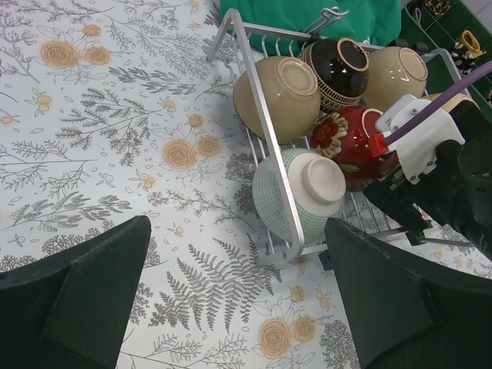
the beige bowl @ column 289, row 84 L-R distance from jaws	right by 54 mm
fingertip-to-green ribbed bowl @ column 267, row 197 lateral offset	right by 29 mm
end effector approach distance the green ribbed bowl @ column 267, row 197	111 mm
tool tip to the beige bowl @ column 289, row 84 along axis	215 mm
